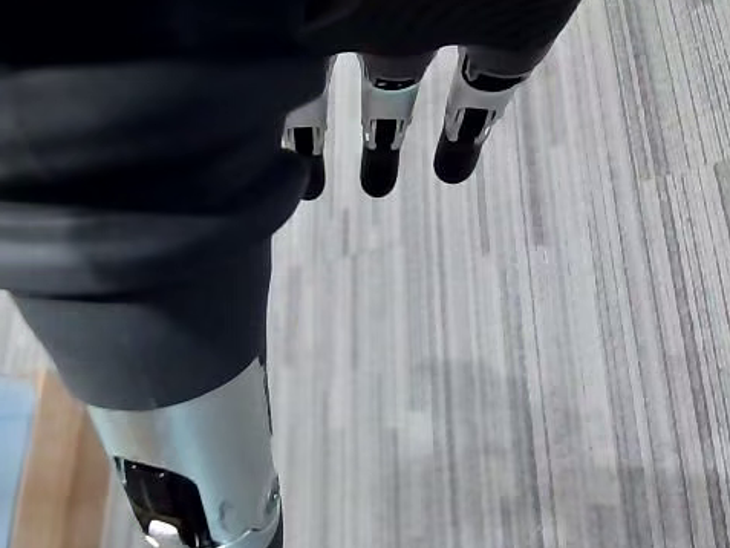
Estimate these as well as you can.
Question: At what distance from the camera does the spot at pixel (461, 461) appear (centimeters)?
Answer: Roughly 62.5 centimeters.

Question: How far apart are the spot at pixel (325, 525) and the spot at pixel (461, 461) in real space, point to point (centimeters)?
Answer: Roughly 25.2 centimeters in a straight line.

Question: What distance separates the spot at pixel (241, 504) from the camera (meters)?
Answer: The depth is 0.074 meters.

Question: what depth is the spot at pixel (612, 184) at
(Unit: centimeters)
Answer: It's about 62.4 centimeters away.

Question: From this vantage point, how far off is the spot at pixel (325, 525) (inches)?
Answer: Close to 27.9 inches.

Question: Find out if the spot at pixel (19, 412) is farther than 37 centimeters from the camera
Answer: Yes.

